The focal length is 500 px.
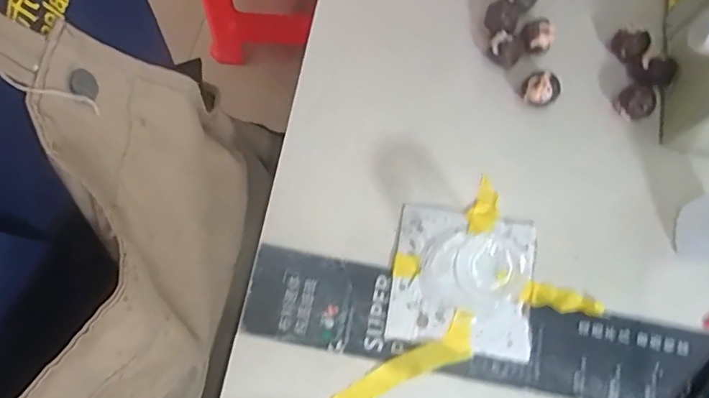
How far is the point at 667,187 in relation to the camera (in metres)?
0.353

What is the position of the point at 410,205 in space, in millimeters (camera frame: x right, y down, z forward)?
(38, 4, 346)

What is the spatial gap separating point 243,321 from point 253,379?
37mm

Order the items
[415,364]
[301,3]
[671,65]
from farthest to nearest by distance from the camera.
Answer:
[301,3] → [671,65] → [415,364]

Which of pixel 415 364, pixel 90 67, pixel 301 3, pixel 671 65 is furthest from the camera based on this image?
pixel 301 3

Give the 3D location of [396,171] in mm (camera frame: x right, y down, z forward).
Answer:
(30, -20, 358)

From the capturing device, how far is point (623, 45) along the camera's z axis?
37.0 cm

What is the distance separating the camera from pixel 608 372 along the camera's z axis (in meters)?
0.323

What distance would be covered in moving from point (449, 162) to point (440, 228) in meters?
0.048

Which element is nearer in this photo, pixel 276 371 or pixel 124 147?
pixel 124 147

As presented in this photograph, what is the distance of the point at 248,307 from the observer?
331mm

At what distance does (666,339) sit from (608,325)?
1.50 inches

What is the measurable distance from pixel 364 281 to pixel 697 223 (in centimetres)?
22.0

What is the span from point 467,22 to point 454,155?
0.364 ft

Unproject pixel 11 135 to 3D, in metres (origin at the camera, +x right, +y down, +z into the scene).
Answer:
(-0.130, -0.024, 0.192)

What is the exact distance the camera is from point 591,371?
1.057ft

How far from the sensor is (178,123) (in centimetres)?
26.3

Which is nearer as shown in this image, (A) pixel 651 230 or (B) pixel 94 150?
(B) pixel 94 150

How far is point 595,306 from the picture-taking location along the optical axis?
331 mm

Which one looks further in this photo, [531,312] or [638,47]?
[638,47]

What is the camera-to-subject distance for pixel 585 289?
1.096ft

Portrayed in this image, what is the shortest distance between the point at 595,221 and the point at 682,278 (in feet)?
0.227

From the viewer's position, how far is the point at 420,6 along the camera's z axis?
393 millimetres
